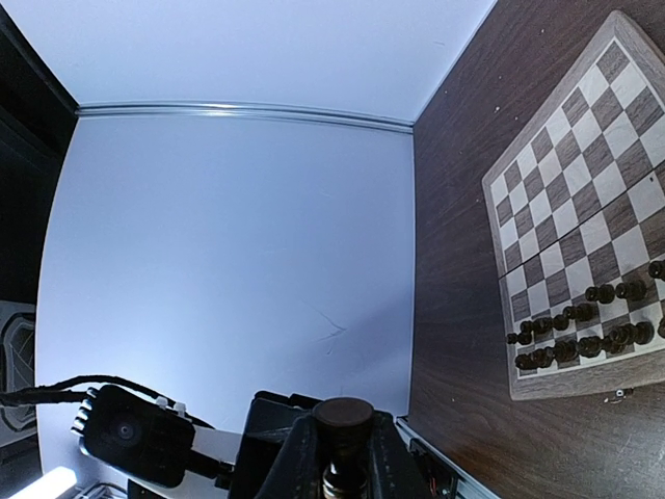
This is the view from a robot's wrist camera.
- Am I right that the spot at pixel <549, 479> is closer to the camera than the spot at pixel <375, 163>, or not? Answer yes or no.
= yes
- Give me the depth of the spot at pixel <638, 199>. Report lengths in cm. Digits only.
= 19.5
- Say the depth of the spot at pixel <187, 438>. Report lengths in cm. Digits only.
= 13.5
